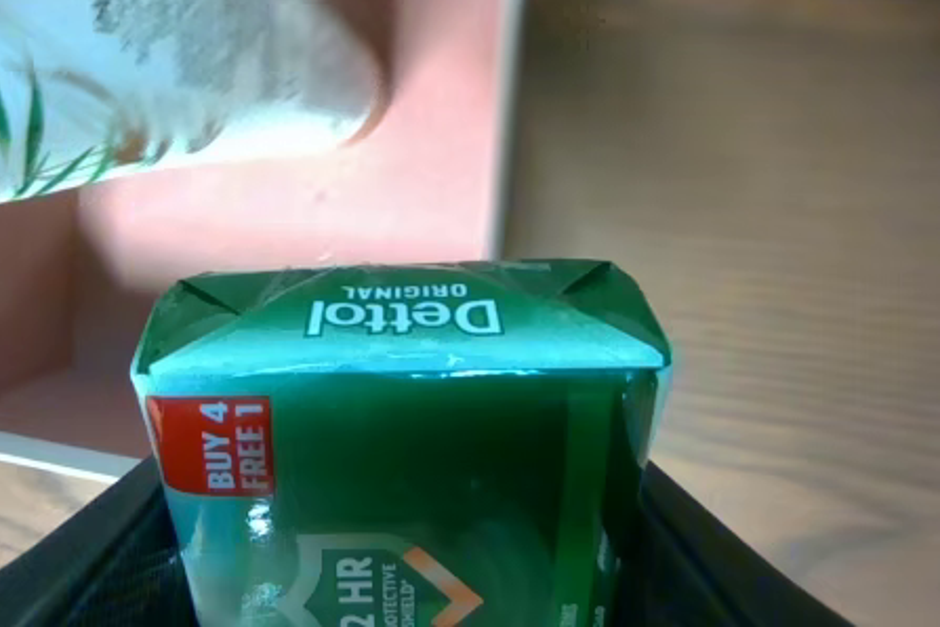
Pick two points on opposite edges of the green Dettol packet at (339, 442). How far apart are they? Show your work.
True size ≈ 4.9 cm
Opposite edges: (152, 442), (648, 442)
Size in pixels = 648 - 152 = 496 px
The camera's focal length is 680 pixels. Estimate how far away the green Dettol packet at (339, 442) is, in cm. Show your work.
Distance from the camera = focal length · true size / size in pixels = 680 · 4.9 / 496 = 6.7 cm
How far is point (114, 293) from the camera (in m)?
0.31
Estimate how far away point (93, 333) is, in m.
0.31
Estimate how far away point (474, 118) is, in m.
0.27
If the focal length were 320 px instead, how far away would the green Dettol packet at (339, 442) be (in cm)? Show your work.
Distance from the camera = focal length · true size / size in pixels = 320 · 4.9 / 496 = 3.2 cm
